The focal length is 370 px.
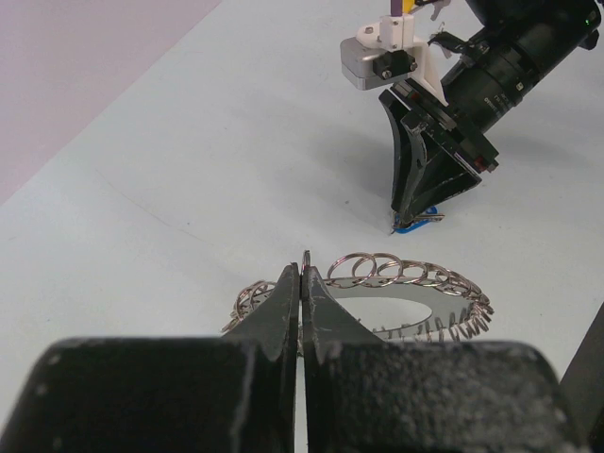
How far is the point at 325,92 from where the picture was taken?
0.507 m

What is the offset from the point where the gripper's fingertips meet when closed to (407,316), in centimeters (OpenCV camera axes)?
(7.4, 4.4, 11.1)

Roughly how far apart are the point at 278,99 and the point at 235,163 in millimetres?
117

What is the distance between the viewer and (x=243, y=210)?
1.485 feet

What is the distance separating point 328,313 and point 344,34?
22.00 inches

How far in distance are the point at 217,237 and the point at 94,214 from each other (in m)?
0.205

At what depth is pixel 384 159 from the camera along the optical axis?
1.417 feet

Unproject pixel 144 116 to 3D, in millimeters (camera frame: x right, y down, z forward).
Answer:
(-255, -180, 583)

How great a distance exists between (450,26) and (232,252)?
0.425 m

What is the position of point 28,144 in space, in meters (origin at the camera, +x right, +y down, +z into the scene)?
(-0.422, -0.129, 0.557)

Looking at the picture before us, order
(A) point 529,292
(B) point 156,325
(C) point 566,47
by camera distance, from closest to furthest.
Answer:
1. (C) point 566,47
2. (A) point 529,292
3. (B) point 156,325

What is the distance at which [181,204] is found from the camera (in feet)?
1.586

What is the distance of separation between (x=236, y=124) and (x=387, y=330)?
0.378 m

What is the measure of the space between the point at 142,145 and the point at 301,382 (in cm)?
55.4

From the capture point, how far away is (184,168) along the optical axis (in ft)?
1.678

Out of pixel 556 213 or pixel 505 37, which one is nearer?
pixel 505 37

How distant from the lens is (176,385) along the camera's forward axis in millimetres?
32

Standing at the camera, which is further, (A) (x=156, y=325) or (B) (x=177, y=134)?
(B) (x=177, y=134)

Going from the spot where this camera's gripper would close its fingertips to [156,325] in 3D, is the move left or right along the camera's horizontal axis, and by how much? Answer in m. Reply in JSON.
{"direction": "left", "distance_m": 0.167}

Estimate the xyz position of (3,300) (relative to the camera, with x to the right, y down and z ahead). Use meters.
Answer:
(-0.403, 0.095, 0.487)

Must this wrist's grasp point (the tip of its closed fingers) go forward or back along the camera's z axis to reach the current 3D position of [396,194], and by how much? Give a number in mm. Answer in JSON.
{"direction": "forward", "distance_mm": 216}

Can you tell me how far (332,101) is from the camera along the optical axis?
0.496 m

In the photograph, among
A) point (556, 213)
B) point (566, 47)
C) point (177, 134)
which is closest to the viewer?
point (566, 47)

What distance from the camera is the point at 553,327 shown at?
31.4 cm

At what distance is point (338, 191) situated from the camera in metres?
0.429

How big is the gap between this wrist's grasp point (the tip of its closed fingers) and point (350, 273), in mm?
237
